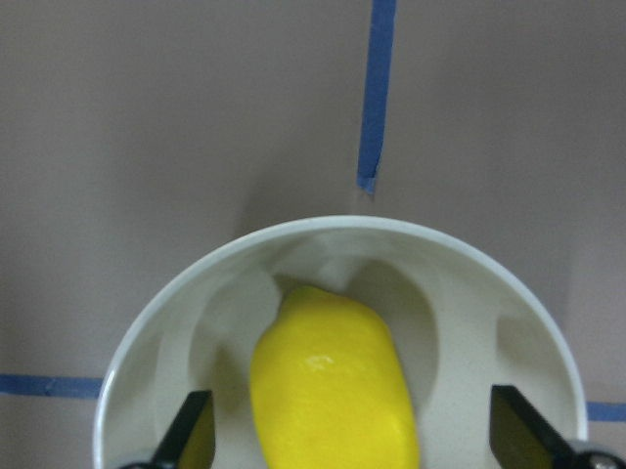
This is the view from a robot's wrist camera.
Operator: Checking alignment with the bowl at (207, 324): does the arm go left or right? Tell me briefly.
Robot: Confirmed: left.
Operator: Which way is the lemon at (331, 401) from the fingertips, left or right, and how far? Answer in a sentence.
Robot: It comes to 6mm to the left.
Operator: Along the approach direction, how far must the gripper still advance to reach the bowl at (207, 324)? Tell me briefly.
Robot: Still 32mm.
